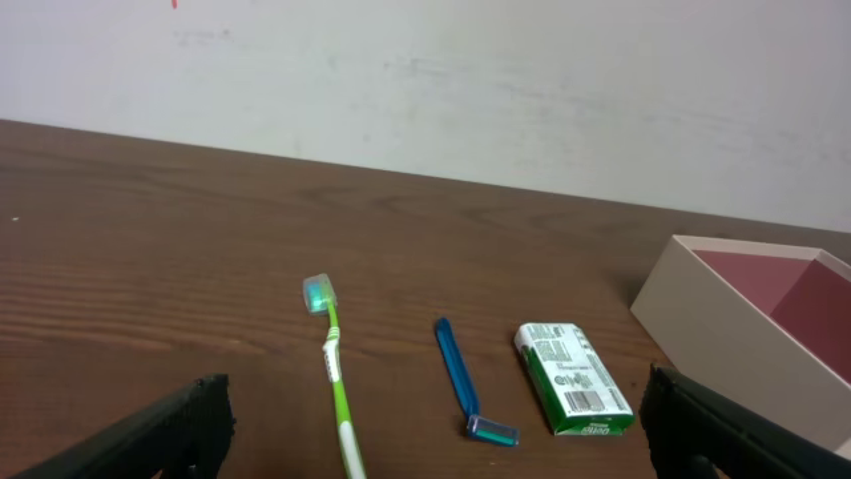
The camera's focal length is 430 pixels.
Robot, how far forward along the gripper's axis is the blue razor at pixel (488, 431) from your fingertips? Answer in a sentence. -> In the gripper's forward direction, the gap from the tips to the blue razor at pixel (488, 431) measures 12.1 centimetres.
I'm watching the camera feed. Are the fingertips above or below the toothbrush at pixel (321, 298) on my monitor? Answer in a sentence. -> The fingertips appear below the toothbrush at pixel (321, 298) in the photo.
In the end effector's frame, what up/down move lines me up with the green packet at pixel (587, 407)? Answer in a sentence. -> The gripper's vertical error to the green packet at pixel (587, 407), expressed in its own frame, is 15.3 centimetres down.
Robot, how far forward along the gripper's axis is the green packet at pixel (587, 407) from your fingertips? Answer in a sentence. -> In the gripper's forward direction, the gap from the tips to the green packet at pixel (587, 407) measures 13.7 centimetres.
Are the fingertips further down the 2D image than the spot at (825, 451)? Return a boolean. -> False.
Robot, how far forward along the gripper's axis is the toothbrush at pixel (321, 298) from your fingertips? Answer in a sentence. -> In the gripper's forward direction, the gap from the tips to the toothbrush at pixel (321, 298) measures 21.9 centimetres.
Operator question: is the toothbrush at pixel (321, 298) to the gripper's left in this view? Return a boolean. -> true
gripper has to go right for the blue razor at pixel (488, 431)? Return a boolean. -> true
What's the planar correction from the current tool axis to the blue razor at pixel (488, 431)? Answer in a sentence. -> The alignment correction needed for the blue razor at pixel (488, 431) in the gripper's frame is 3.8 centimetres right and 15.6 centimetres down.
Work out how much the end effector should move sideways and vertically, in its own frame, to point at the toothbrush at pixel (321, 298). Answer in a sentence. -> The in-plane displacement from the gripper axis to the toothbrush at pixel (321, 298) amounts to 8.6 centimetres left and 12.1 centimetres down.
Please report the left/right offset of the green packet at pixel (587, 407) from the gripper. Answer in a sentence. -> The left/right gap between the gripper fingers and the green packet at pixel (587, 407) measures 10.5 centimetres right.
